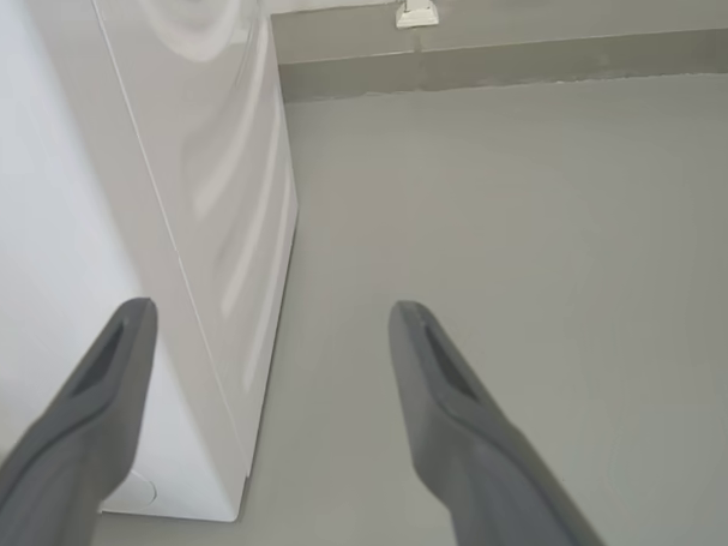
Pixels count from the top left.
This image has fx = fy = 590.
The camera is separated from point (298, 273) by 74.2 cm.
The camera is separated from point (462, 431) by 8.3 cm.
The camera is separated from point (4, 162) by 23.9 cm.
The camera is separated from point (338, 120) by 103.9 cm.
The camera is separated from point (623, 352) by 62.5 cm.
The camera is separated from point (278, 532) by 49.6 cm.
